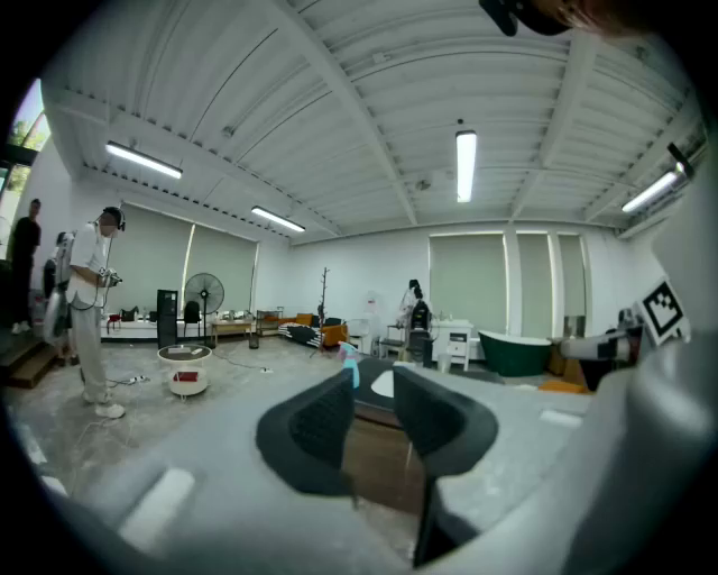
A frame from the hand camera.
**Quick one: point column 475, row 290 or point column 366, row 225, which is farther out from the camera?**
Point column 366, row 225.

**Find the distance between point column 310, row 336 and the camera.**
336cm.

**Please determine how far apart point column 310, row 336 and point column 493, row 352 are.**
334cm.

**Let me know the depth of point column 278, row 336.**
394cm.

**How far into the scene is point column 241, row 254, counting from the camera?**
359cm.

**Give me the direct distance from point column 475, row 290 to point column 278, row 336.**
462cm.

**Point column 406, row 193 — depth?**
244cm.

